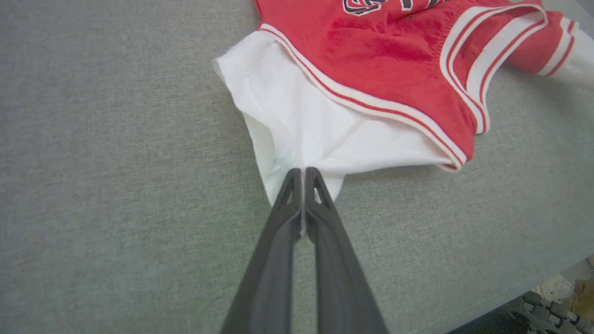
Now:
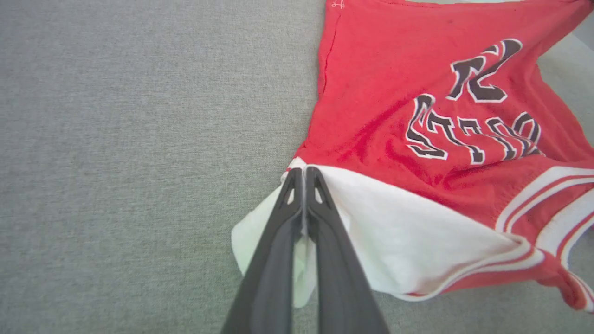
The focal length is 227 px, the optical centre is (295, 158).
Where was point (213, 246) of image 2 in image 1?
[202, 155]
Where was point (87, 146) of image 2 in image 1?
[73, 79]
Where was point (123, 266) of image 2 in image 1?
[119, 177]
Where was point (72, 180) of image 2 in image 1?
[62, 108]
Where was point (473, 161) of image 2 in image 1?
moved
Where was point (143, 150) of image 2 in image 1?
[127, 79]
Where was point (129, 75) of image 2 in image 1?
[106, 16]
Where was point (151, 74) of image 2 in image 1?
[127, 14]
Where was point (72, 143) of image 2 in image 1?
[58, 77]
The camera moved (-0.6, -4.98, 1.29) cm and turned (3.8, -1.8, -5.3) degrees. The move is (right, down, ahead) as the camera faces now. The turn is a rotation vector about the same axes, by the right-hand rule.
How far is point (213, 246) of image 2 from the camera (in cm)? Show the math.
Match in image 1: (202, 155)
Lens distortion: small
With the camera's turn undone = (202, 155) rotated by (-3.8, 1.8, 5.3) degrees = (210, 162)
Parallax in y = 162 - 246 = -84 px
Pixels from centre = 162 - 158 = 4 px
Depth = (focal length · move down - pixels from centre · move ahead) / parallax = (227 · (-4.98) - 4 · 1.29) / (-84) = (-1130.46 - 5.16) / (-84) = -1135.62 / (-84) = 13.5 cm
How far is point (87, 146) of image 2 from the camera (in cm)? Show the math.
Match in image 1: (73, 79)
Lens distortion: too large to triangulate
Depth ≈ 14.2 cm
